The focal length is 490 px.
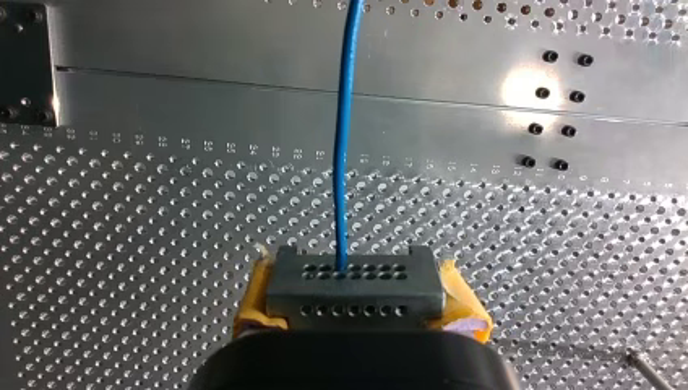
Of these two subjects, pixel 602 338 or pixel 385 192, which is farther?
pixel 602 338

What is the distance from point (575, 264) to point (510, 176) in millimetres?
112

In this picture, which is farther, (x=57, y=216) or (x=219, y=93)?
(x=57, y=216)

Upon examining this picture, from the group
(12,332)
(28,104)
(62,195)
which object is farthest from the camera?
(12,332)

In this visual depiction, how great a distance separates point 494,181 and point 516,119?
5.8 cm

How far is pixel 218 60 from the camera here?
1.358 feet

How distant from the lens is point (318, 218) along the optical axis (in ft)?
1.501

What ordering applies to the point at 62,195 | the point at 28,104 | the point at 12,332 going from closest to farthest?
the point at 28,104, the point at 62,195, the point at 12,332

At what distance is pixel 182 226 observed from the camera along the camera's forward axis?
1.505 feet

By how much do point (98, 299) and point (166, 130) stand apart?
0.186 meters

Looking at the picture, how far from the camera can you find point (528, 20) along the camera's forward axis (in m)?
0.405

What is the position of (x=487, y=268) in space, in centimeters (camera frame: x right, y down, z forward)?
(13.7, 5.8, 47.5)

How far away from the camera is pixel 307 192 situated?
0.452m

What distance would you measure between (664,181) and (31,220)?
585 millimetres

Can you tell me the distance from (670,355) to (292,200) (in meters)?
0.419

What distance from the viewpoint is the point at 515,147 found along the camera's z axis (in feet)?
1.436

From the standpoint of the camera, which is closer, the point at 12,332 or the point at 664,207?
the point at 664,207

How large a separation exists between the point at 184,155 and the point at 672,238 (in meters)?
0.462

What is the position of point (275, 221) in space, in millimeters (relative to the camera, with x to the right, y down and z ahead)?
(-67, 12, 461)

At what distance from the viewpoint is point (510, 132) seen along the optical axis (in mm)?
434

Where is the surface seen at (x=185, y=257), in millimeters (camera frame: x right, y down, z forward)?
(-154, 47, 469)

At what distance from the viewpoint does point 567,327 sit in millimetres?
494

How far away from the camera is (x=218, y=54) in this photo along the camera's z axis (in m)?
0.412
